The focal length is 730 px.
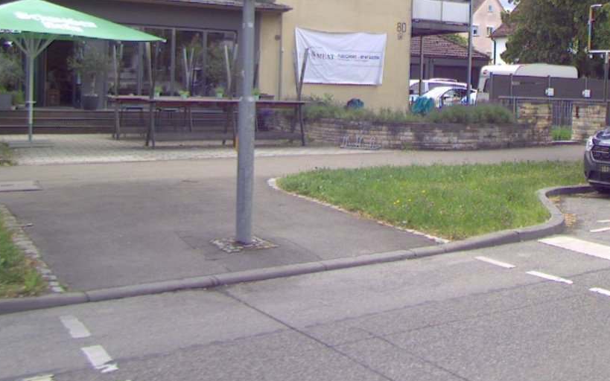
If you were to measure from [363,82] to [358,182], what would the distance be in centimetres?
1468

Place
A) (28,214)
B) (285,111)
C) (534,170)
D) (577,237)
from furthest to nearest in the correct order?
(285,111), (534,170), (28,214), (577,237)

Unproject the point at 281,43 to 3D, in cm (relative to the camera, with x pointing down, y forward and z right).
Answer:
(-451, 2320, -73)

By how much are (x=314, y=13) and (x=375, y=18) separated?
2236 millimetres

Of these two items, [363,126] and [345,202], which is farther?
[363,126]

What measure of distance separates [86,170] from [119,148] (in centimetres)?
326

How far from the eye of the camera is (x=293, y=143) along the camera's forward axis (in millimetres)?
16682

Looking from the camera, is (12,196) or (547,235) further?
(12,196)

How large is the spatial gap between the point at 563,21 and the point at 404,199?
32.1 m

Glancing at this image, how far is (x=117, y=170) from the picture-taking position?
1165cm

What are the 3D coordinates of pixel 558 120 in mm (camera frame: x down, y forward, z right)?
(-1997, 21469, 7665)

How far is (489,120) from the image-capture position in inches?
702

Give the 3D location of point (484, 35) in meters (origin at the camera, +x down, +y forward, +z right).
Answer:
(-15.49, 73.97, 18.73)

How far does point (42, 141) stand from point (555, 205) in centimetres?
1074

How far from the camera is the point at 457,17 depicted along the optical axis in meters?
26.1

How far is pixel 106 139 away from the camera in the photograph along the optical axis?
653 inches

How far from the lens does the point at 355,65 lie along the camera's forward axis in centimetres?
2422

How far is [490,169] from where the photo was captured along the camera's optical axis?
40.9 ft

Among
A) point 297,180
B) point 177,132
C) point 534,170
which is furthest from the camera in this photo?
point 177,132

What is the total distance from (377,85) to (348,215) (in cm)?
1680

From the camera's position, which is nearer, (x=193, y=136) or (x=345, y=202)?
(x=345, y=202)

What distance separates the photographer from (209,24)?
72.6 ft

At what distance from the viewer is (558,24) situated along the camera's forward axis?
37194mm
